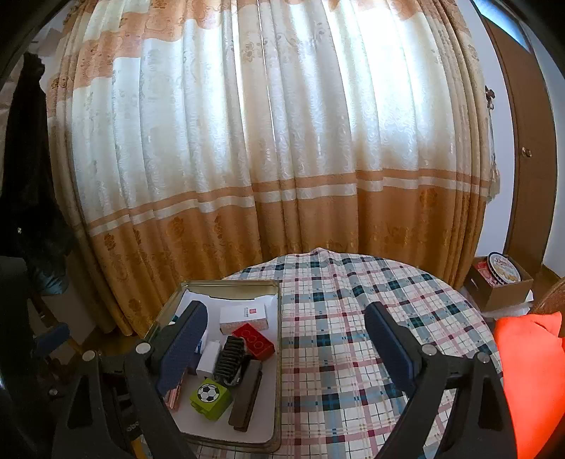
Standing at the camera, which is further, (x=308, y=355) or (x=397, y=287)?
(x=397, y=287)

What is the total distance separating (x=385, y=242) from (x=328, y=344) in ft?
1.928

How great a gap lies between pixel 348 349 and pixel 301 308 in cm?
12.4

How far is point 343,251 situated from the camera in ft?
2.228

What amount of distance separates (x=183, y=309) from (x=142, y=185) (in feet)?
1.858

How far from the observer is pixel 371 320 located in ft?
0.318

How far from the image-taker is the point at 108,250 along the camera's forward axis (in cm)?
75.3

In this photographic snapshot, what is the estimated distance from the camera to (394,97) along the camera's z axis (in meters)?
0.545

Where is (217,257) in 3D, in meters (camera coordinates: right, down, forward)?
(-0.230, 0.048, 0.718)

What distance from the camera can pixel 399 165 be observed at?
64.0 cm

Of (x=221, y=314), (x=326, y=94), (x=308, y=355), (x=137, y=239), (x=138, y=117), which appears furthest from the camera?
(x=137, y=239)

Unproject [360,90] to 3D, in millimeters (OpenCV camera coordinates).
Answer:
(234, -473, 523)

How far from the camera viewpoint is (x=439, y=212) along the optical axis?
67.3 cm

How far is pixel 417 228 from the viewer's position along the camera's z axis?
74.8cm

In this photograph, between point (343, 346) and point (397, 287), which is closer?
point (343, 346)

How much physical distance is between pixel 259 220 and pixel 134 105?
2.220ft

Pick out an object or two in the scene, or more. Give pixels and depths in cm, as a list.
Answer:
- tin (279, 353): 24.8 cm

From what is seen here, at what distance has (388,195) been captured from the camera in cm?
69.6
